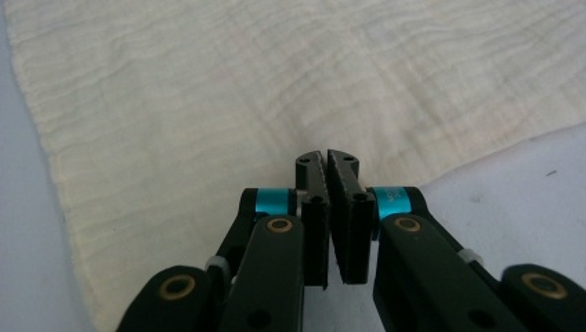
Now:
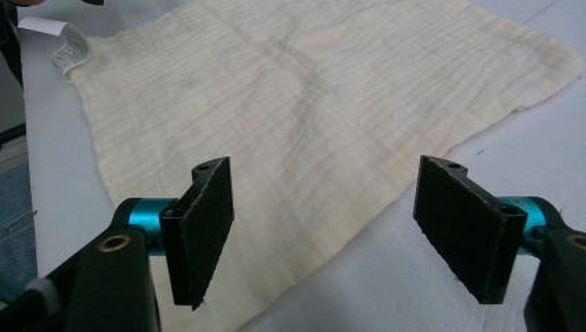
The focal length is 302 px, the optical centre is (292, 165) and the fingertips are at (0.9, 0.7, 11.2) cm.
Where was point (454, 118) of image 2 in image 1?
[540, 98]
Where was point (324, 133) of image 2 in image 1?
[348, 75]
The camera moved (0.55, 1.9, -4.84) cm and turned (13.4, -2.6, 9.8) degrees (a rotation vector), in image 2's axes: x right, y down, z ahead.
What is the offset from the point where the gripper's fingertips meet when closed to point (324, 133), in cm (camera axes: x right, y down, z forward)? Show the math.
Match in image 1: (348, 75)
Lens distortion: small
With the camera's turn undone = (348, 75) rotated by (-13.4, 2.6, -9.8) degrees = (350, 138)
Parallax in x = 350 - 324 = 26 px
Pixels from centre = 350 - 292 = 58 px
Depth = (focal length × move right - pixels from centre × move ahead) / parallax = (302 × 0.55 - 58 × (-4.84)) / 26 = (166.1 - (-280.72)) / 26 = 446.82 / 26 = 17.2 cm
Right of the camera = (x - centre x) × depth / focal length = (324 - 292) × 17.2 / 302 = 1.8 cm
Down from the camera = (y - centre y) × depth / focal length = (133 - 165) × 17.2 / 302 = -1.8 cm
Offset = (right, down, depth) - fingertips = (1.8, -1.8, 17.2) - (0.9, 0.7, 11.2) = (0.9, -2.5, 6.0) cm
Would the fingertips close on that exact spot? no
